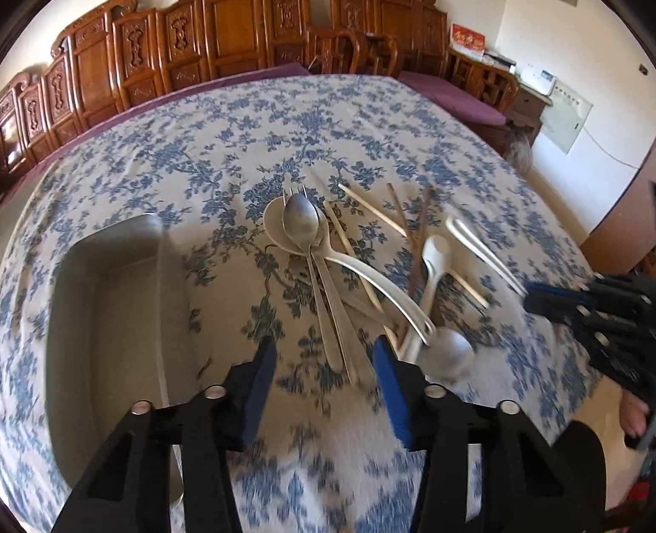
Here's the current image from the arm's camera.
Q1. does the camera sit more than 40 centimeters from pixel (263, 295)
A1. No

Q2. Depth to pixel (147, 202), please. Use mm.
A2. Depth: 255 millimeters.

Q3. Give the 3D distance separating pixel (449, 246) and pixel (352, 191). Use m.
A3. It comes to 0.119 meters.

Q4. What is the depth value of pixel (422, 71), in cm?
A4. 110.0 centimeters.

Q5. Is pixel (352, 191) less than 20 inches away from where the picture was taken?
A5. Yes

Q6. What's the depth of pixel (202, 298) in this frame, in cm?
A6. Somewhere near 19.4 centimeters.

